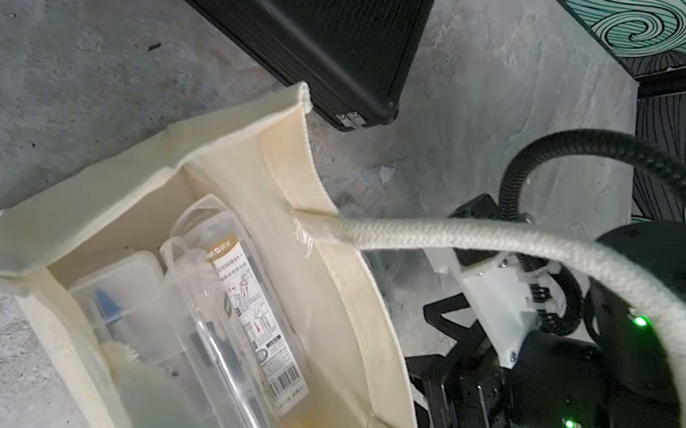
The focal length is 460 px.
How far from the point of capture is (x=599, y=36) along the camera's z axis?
78.8 cm

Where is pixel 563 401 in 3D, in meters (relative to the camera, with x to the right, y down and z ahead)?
(0.122, 0.097, 0.272)

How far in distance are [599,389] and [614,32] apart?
699 millimetres

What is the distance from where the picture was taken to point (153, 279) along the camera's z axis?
241 millimetres

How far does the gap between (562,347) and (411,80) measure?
272mm

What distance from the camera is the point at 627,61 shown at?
83.7cm

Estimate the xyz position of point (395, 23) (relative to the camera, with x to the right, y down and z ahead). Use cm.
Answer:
(3.9, -13.8, 35.0)

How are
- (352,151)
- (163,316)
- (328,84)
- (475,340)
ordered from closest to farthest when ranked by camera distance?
(163,316) → (475,340) → (328,84) → (352,151)

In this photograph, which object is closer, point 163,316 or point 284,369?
point 163,316

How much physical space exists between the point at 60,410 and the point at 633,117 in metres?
0.92

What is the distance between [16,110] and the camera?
24.8 cm

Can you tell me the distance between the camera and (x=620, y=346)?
22.5 centimetres

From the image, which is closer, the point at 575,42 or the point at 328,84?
the point at 328,84

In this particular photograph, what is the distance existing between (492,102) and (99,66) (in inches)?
16.90

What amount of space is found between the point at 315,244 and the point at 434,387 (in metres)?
0.13

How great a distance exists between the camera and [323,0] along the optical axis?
0.31 m

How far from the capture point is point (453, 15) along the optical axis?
1.657 ft

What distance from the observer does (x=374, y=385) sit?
242 mm

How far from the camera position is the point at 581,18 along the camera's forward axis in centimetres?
75.2

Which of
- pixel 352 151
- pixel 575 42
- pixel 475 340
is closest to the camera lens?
pixel 475 340

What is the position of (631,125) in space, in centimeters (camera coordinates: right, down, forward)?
(49.8, -14.7, 82.5)

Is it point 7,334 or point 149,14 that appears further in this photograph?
point 149,14

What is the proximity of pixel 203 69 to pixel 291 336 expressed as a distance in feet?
0.60
